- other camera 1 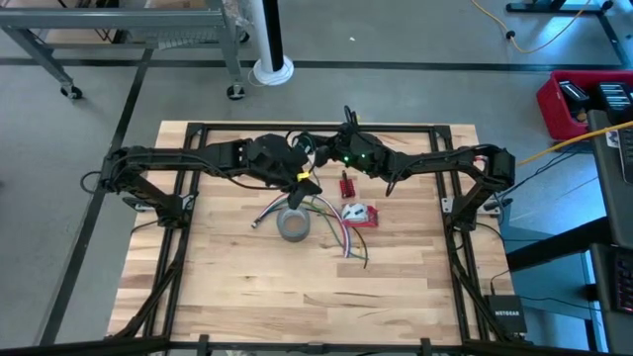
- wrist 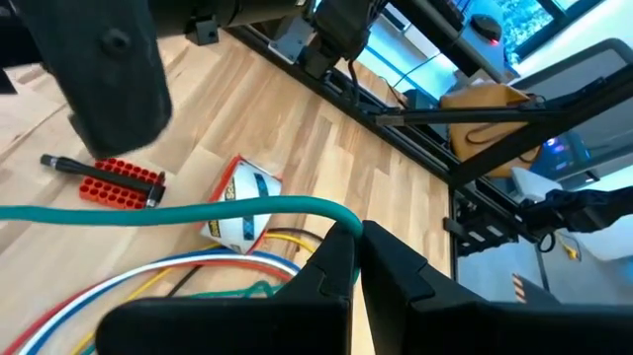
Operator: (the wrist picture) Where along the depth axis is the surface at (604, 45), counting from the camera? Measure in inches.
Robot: 45.6
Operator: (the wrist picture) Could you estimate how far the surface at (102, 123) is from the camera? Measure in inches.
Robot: 2.6
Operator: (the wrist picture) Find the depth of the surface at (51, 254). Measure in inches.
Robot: 10.7
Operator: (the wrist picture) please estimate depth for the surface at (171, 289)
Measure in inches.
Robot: 12.1
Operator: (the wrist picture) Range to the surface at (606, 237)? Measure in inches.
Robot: 105.8
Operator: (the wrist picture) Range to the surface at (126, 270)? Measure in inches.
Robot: 11.6
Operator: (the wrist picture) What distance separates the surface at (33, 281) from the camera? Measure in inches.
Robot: 10.1
